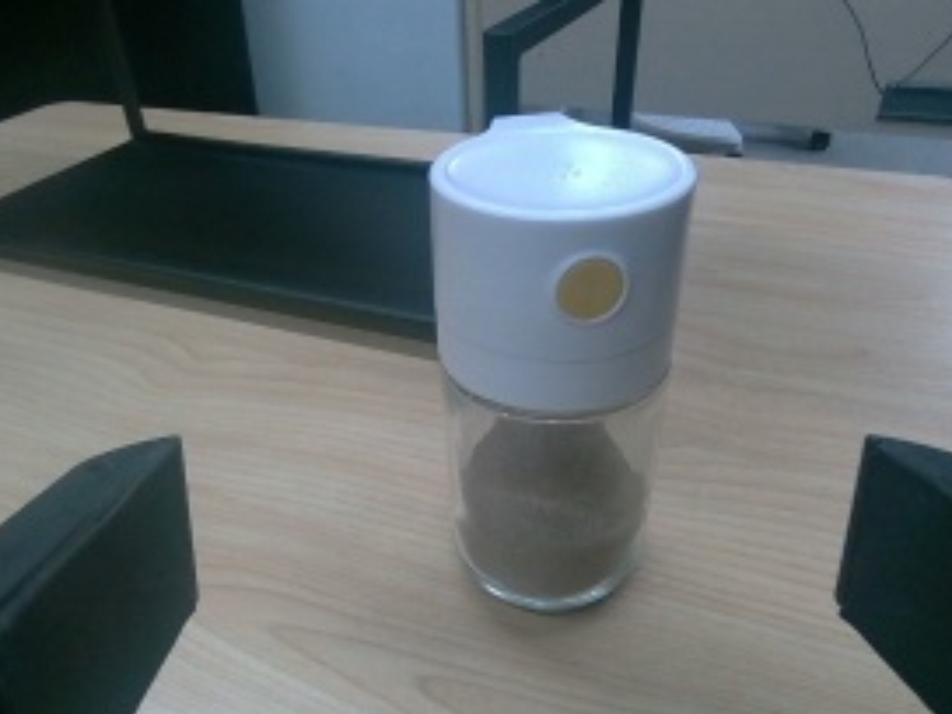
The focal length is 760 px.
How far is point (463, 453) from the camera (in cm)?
23.4
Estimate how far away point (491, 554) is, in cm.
25.0
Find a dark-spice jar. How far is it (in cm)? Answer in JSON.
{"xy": [561, 358], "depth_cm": 19.3}
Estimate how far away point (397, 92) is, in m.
1.861
